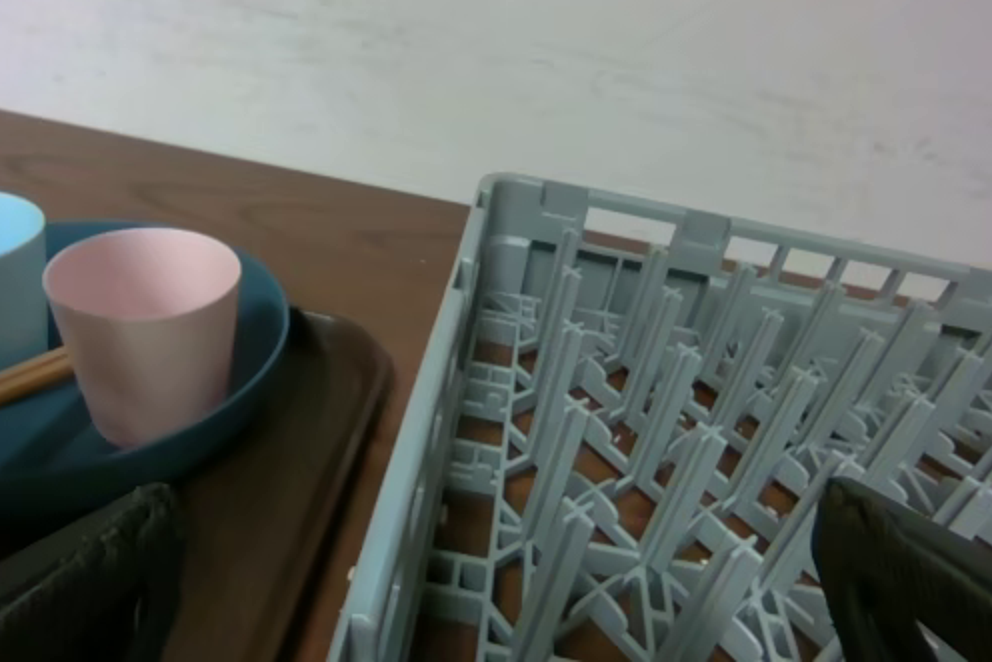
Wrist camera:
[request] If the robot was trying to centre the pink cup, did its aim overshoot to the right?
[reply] yes
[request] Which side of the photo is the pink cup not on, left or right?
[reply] right
